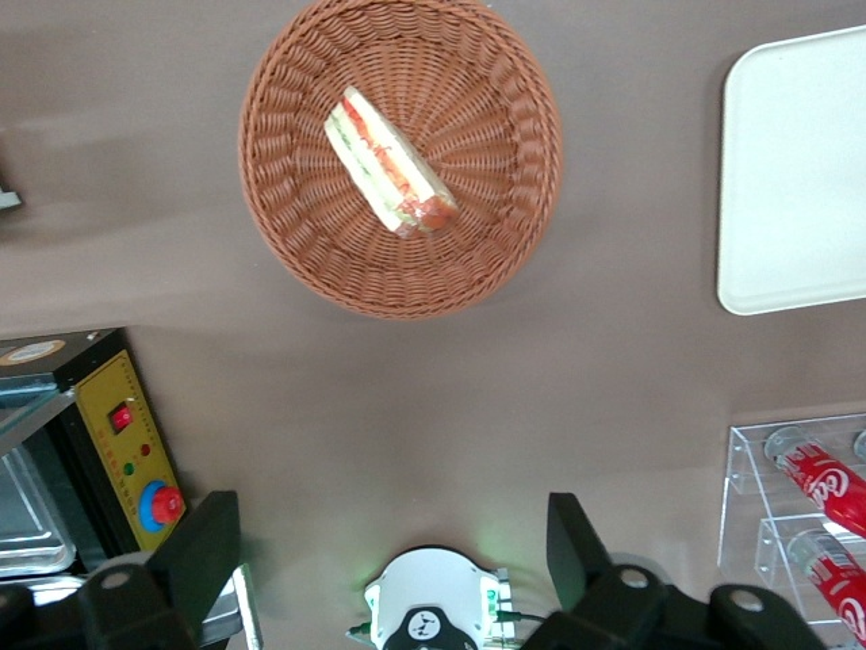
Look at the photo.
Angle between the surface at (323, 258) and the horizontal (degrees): 57 deg
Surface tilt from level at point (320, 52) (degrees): 63 deg
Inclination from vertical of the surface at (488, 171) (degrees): 86 deg
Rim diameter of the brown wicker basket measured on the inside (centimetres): 27.5 cm
